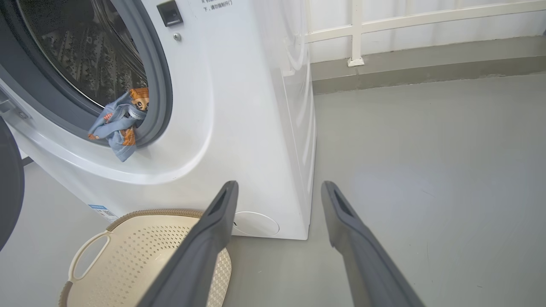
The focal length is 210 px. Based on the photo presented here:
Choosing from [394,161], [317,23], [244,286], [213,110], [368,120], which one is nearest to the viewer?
[213,110]

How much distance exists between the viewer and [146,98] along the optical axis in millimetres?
340

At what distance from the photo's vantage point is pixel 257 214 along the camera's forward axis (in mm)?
425

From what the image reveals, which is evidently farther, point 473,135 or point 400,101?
point 400,101

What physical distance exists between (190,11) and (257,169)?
218 mm

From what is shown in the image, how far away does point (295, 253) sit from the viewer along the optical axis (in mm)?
468

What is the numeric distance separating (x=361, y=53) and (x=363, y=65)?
10.1cm

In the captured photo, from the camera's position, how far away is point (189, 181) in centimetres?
38.4

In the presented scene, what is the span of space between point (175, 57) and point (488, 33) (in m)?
1.29

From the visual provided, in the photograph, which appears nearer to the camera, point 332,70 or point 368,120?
point 368,120

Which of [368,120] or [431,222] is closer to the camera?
[431,222]

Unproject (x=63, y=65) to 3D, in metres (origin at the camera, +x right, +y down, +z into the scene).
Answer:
(-0.428, -0.180, 0.400)

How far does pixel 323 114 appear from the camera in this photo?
879 mm

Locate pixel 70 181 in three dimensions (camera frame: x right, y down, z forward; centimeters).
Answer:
(-48.1, 6.6, 47.4)

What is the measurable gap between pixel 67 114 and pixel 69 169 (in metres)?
0.14

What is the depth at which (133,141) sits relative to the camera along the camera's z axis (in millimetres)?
337

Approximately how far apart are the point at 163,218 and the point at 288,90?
15.98 inches

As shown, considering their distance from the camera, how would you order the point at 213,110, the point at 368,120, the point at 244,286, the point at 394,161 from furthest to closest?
the point at 368,120
the point at 394,161
the point at 244,286
the point at 213,110

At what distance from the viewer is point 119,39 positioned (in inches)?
22.61

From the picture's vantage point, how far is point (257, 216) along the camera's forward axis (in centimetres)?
43.2

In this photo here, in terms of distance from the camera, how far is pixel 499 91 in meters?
0.71

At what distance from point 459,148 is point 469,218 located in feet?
0.77

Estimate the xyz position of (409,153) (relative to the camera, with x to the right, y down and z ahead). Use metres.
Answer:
(0.397, -0.001, 0.607)
